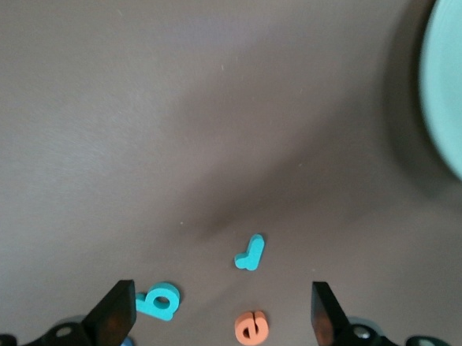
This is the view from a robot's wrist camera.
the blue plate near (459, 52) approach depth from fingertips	2.1 in.
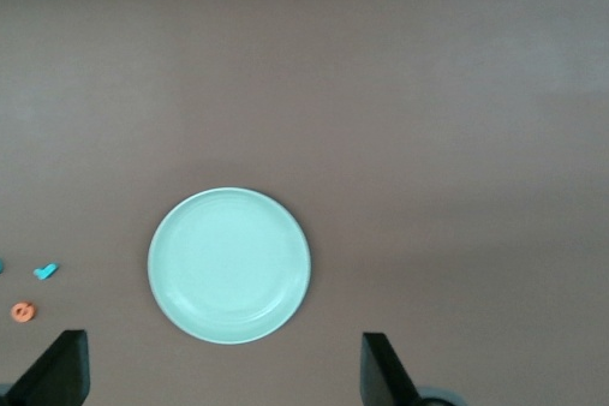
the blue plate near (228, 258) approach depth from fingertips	16.7 in.
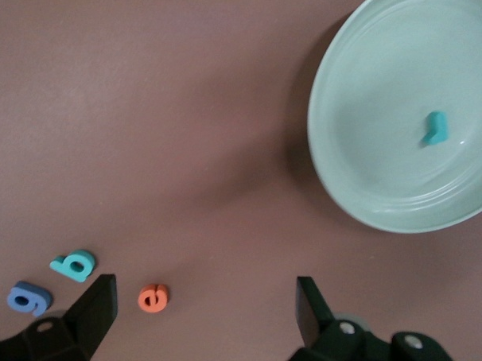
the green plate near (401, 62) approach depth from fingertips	3.4 in.
